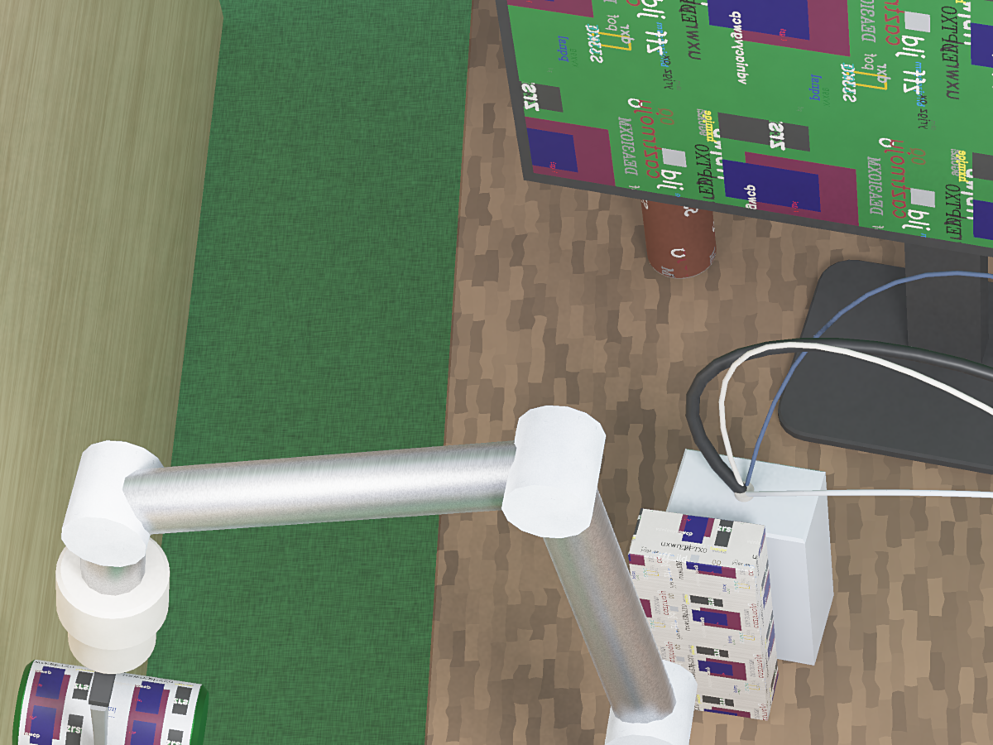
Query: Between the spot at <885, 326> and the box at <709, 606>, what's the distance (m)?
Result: 0.37 m
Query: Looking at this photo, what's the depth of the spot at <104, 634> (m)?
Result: 2.38 m
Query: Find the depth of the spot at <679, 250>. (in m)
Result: 2.86 m
